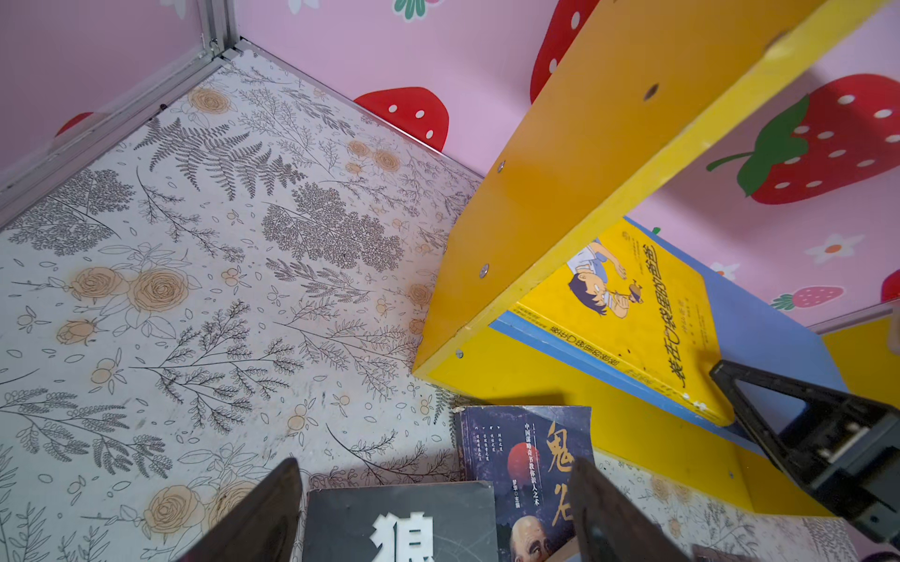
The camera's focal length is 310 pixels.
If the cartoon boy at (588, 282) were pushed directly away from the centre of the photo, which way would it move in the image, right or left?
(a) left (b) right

b

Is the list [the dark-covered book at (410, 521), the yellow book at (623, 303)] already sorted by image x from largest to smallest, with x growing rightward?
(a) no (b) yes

a

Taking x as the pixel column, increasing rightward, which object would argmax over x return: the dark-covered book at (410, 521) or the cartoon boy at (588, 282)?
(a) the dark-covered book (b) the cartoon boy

b

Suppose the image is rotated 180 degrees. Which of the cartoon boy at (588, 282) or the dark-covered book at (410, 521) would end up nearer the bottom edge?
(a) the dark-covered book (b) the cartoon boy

b

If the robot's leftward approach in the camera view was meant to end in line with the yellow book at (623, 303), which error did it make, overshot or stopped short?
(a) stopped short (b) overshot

b

